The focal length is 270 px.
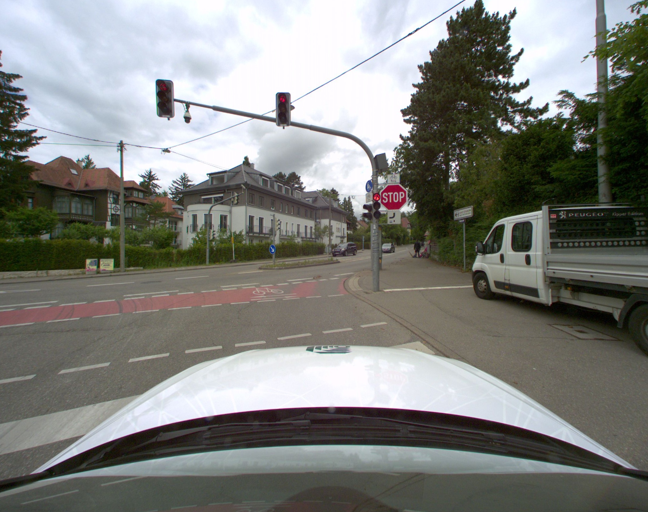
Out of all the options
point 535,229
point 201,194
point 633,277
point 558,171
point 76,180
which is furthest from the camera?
point 76,180

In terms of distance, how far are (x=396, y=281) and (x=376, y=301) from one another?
12.8ft

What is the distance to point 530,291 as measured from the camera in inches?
219

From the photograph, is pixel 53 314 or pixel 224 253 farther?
pixel 224 253

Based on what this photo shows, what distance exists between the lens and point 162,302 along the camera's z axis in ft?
24.4

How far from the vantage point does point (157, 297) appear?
810 centimetres

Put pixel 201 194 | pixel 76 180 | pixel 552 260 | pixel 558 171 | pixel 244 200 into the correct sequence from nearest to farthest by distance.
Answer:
pixel 552 260 < pixel 558 171 < pixel 244 200 < pixel 201 194 < pixel 76 180

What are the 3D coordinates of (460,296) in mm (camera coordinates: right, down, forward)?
(3857, 1119, 7712)

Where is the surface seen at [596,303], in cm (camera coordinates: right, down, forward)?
(453, 78, 451)

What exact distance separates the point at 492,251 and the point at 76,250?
26.6 m

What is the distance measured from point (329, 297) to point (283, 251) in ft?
84.1

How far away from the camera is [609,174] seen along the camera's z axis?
6610 millimetres

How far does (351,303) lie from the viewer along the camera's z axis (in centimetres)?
724

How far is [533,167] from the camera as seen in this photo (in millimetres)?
8644

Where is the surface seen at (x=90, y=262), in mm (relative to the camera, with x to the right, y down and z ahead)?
(-17005, 442, 19624)

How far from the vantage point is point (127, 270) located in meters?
21.7

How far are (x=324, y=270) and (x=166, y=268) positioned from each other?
15117 millimetres

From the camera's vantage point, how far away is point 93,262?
1971 cm

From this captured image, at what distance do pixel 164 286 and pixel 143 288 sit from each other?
724 millimetres

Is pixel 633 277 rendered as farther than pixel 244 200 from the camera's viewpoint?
No

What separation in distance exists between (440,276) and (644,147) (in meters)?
7.19

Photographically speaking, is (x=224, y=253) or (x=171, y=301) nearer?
(x=171, y=301)

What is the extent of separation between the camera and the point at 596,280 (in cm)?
412
